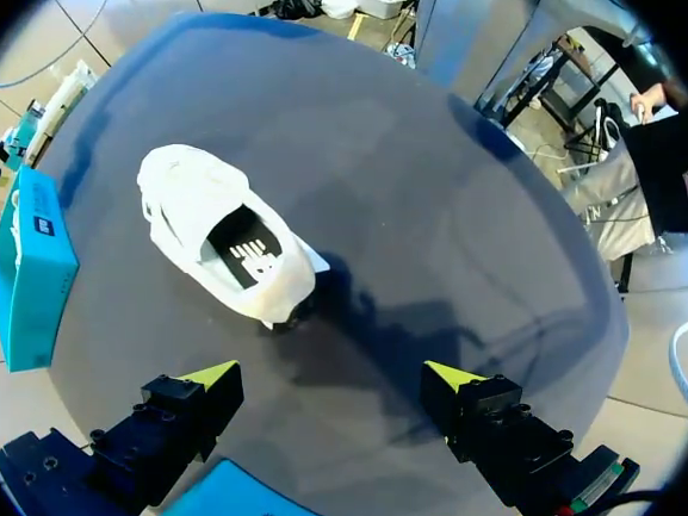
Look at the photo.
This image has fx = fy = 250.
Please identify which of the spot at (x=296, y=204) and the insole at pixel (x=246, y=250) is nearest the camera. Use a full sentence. Between the insole at pixel (x=246, y=250) and the spot at (x=296, y=204), the nearer to the camera turns out to be the insole at pixel (x=246, y=250).
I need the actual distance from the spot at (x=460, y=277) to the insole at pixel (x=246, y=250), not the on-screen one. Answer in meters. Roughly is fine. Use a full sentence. The straight-line distance between the spot at (x=460, y=277) and the insole at pixel (x=246, y=250) is 0.24 m.
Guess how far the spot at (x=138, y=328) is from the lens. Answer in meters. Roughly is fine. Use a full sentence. The depth of the spot at (x=138, y=328) is 0.25 m.
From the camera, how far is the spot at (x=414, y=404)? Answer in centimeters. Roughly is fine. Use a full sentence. From the viewpoint of this photo, the spot at (x=414, y=404) is 25 cm away.
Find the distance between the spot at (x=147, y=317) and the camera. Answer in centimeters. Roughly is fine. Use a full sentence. The distance between the lens and the spot at (x=147, y=317) is 25 cm.
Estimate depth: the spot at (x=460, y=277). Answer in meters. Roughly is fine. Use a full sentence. Along the camera's viewing axis, the spot at (x=460, y=277) is 0.28 m out.
